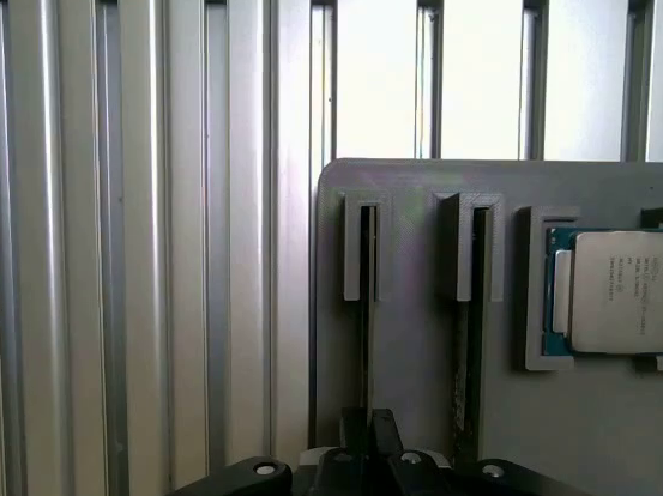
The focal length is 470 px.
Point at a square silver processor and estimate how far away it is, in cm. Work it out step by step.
Location: (625, 294)
Edges: (623, 352), (629, 231)
Size in the image = √((629 − 623)² + (352 − 231)²) = 121 px
True size ≈ 4.2 cm
Distance = focal length × true size ÷ size in the image = 470 × 4.2 ÷ 121 = 16.3 cm
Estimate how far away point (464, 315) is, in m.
0.165
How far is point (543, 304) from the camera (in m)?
0.165
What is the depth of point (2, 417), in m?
0.182
